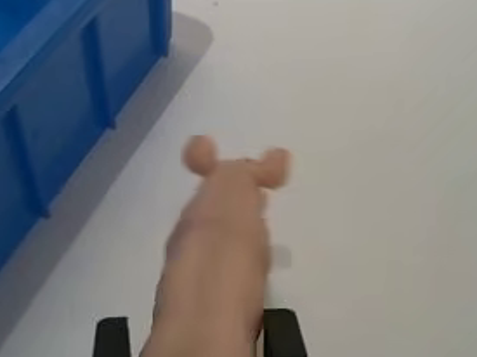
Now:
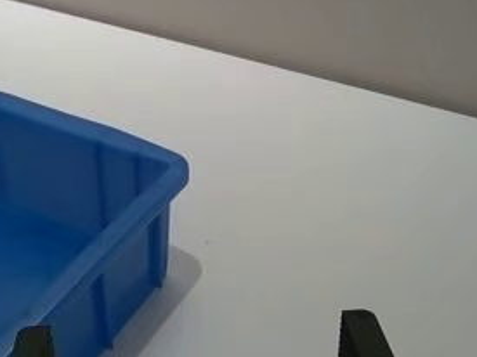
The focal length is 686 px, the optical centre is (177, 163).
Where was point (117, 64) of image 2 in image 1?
out of view
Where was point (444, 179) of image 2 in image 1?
out of view
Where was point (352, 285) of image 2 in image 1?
[398, 42]
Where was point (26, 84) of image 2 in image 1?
out of view
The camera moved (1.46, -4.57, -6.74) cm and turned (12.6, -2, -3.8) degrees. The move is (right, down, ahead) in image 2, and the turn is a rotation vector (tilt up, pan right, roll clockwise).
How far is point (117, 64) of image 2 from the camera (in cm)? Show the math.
In image 1: out of view, so can't triangulate
Estimated depth ≈ 55.7 cm
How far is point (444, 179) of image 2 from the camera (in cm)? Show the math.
In image 1: out of view, so can't triangulate
Estimated depth ≈ 44.2 cm
